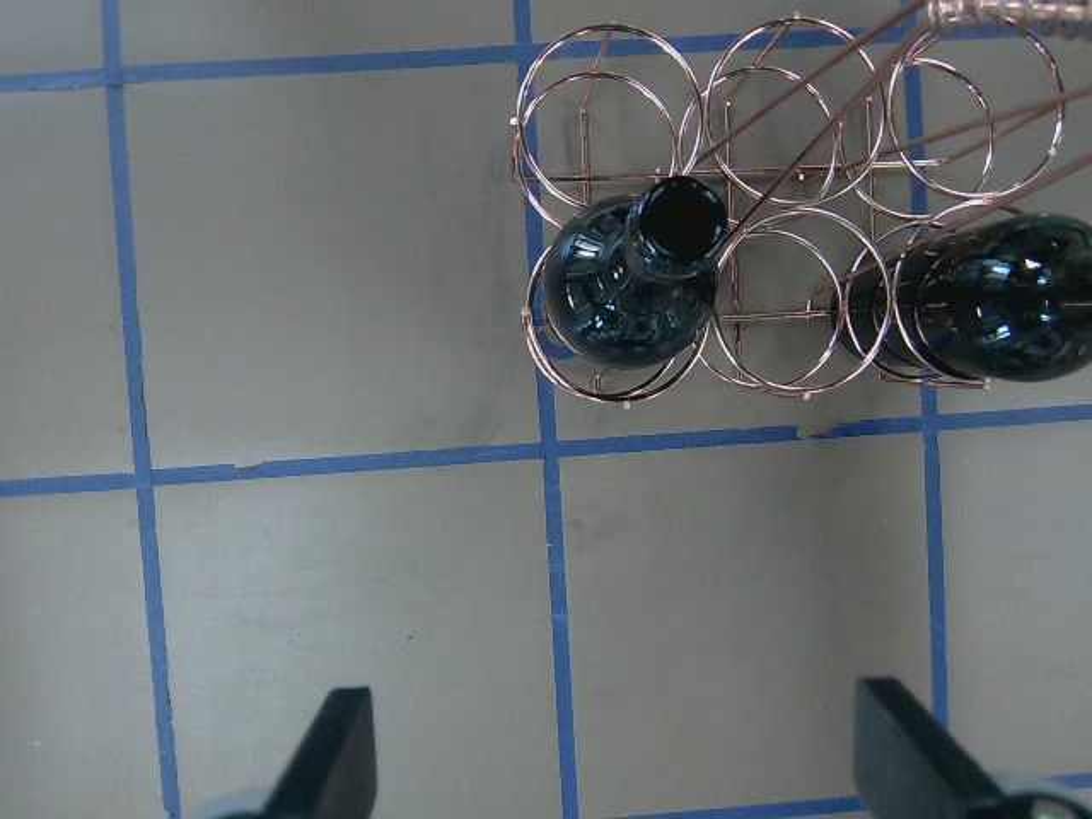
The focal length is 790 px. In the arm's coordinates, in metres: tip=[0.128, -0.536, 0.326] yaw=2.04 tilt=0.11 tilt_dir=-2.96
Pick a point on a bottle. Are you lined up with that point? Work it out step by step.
Bottle: pixel (632, 311)
Spot straight below the gripper: (555, 513)
Gap right in the image: about 0.026 m
Gap up in the image: about 0.099 m
Image right, in the arm's axes = (cos(yaw), sin(yaw)) = (cos(2.04), sin(2.04)) = (-0.452, 0.892)
Image up, in the arm's axes = (-sin(yaw), cos(yaw)) = (-0.892, -0.452)
Move = gap right * image right + gap up * image up = 0.026 * (-0.452, 0.892) + 0.099 * (-0.892, -0.452) = (-0.100, -0.022) m
Goal = tip + move = (0.128, -0.536) + (-0.100, -0.022) = (0.028, -0.558) m
Distance to move = sqrt((-0.100)^2 + (-0.022)^2) = 0.102 m
Lined up (within 0.02 m)? 0.102 >= 0.02, so no
